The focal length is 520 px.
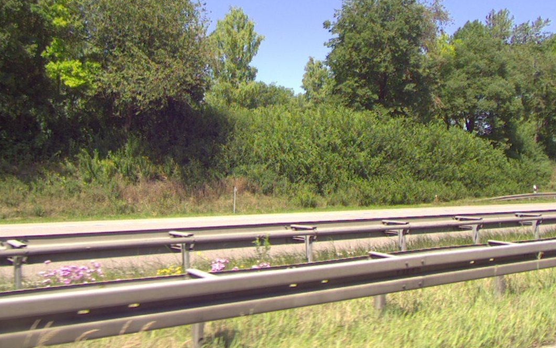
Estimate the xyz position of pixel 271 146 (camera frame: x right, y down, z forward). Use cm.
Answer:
(-50, -179, 3503)

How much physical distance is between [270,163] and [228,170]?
3.39 m

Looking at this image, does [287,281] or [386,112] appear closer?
[287,281]

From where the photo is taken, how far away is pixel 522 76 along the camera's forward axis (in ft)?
199

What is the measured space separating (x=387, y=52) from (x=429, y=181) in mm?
10483

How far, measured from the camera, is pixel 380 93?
49.4 m

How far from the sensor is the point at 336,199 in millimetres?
35464

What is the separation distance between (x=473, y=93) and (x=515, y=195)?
13807 millimetres

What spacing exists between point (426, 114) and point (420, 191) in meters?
11.0

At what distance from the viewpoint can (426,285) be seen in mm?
5040

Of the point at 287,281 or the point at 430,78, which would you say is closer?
the point at 287,281

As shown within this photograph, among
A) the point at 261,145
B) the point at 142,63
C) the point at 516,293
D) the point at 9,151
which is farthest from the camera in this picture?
the point at 261,145

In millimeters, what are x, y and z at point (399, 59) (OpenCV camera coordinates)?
(9849, -9134, 44972)

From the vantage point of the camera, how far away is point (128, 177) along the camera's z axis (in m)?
27.9

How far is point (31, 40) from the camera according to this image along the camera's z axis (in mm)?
26702

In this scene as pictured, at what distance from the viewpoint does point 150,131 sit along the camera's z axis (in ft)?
105

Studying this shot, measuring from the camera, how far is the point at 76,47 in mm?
37903

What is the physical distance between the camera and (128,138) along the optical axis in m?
30.1

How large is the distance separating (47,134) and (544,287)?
26.5 meters

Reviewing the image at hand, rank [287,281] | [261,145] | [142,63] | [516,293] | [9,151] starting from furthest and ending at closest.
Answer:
[261,145]
[142,63]
[9,151]
[516,293]
[287,281]

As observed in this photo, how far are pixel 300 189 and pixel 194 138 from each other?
7557 mm

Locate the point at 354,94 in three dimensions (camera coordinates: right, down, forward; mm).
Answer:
(6364, -6534, 45749)
